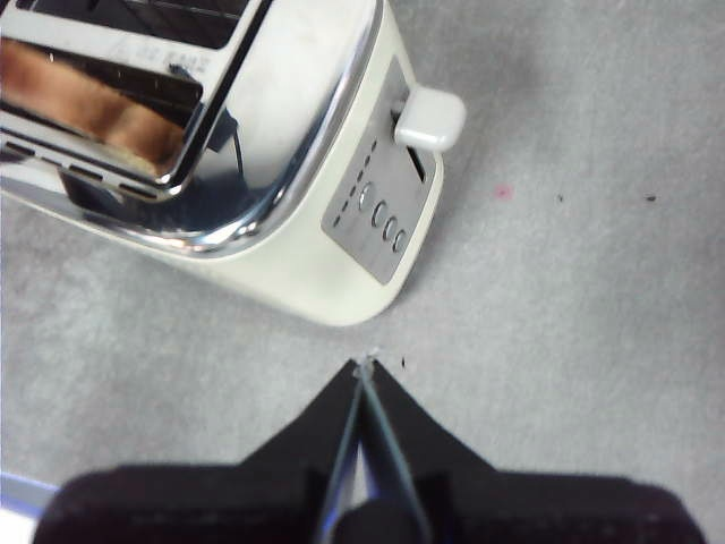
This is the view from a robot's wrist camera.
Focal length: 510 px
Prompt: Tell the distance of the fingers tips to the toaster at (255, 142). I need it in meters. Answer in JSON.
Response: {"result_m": 0.108}

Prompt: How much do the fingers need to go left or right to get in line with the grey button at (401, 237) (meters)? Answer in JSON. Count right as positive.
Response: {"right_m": 0.018}

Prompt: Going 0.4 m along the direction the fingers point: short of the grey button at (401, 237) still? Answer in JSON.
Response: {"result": false}

